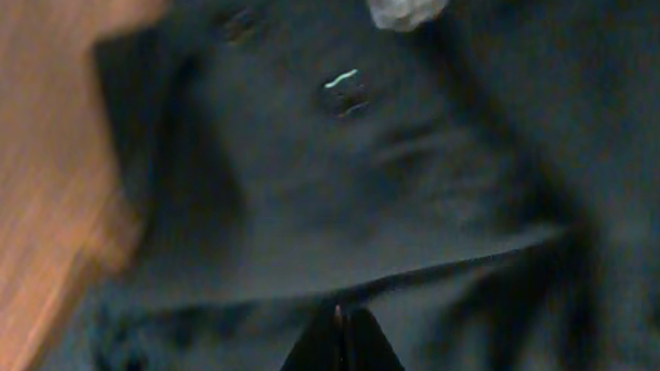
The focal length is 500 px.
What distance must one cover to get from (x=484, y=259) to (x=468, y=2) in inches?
3.81

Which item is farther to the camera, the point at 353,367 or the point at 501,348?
the point at 501,348

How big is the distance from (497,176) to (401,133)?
0.04m

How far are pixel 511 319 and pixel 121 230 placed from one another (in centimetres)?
16.5

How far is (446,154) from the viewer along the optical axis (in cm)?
18.6

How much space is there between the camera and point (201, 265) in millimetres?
213

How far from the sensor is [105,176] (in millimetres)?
212

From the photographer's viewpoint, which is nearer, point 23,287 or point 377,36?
point 377,36

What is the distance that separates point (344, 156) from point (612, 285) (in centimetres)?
11.0

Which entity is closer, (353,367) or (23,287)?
(353,367)

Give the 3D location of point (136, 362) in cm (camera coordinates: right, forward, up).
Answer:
(-8.8, 23.6, -8.1)

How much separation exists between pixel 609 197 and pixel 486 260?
1.97 inches

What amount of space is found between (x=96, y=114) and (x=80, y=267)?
0.07 metres

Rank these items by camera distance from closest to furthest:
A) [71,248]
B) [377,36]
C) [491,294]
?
[377,36] < [491,294] < [71,248]

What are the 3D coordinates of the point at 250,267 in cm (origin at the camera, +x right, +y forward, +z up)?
(-3.2, 20.9, -3.3)

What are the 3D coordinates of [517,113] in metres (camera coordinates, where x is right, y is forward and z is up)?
(0.067, 0.175, 0.026)

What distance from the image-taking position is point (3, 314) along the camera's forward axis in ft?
0.80

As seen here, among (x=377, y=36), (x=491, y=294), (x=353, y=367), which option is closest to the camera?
(x=353, y=367)

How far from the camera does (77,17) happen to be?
7.64 inches

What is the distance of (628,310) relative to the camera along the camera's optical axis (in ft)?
0.60

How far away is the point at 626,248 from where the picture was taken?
181mm

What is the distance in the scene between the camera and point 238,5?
0.594 ft

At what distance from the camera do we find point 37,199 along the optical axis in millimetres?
221
